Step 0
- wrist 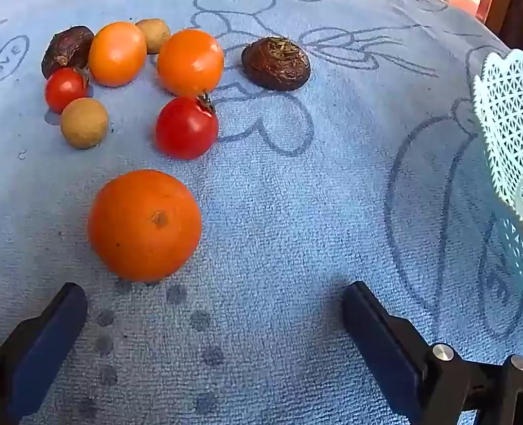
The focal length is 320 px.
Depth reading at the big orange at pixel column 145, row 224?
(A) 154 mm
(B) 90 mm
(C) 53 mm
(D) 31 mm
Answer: (B) 90 mm
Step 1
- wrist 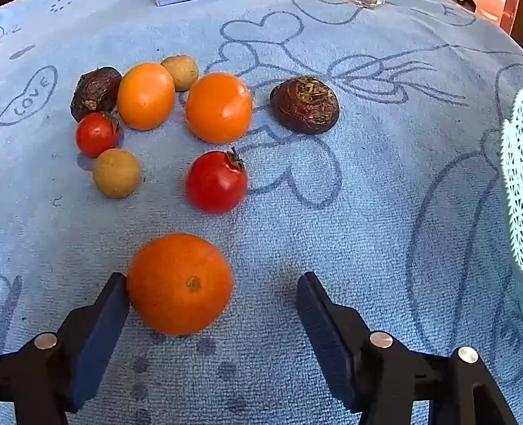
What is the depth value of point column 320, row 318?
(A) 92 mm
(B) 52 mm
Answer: (A) 92 mm
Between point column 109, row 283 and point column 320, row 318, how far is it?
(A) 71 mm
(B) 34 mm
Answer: (A) 71 mm
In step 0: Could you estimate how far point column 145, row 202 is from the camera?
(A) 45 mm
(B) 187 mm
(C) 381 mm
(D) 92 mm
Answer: (D) 92 mm
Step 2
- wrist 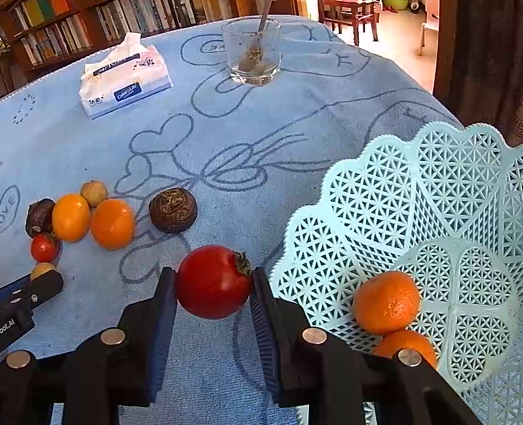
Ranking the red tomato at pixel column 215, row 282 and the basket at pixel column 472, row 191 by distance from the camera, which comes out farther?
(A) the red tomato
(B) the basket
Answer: (B) the basket
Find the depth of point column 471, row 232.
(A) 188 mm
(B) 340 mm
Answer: (A) 188 mm
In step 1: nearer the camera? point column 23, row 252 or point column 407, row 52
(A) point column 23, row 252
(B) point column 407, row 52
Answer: (A) point column 23, row 252
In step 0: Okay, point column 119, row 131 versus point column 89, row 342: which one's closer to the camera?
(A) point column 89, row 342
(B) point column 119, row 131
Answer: (A) point column 89, row 342
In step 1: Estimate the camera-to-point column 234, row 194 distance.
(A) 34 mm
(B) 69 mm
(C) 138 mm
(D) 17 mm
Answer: (C) 138 mm
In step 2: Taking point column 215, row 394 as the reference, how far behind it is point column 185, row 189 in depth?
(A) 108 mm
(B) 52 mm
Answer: (A) 108 mm
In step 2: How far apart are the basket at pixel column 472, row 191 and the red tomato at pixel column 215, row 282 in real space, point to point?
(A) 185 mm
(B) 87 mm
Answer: (A) 185 mm
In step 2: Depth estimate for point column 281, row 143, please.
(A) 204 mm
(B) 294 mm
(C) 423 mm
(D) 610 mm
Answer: (B) 294 mm
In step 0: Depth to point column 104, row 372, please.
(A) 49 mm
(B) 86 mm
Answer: (B) 86 mm
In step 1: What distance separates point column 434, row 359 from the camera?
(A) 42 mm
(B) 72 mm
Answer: (B) 72 mm
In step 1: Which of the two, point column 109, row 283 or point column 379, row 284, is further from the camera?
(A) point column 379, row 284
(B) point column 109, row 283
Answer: (A) point column 379, row 284
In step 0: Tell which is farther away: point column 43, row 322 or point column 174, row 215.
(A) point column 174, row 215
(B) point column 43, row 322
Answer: (A) point column 174, row 215
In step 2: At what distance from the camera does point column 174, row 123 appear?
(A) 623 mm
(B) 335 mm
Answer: (B) 335 mm
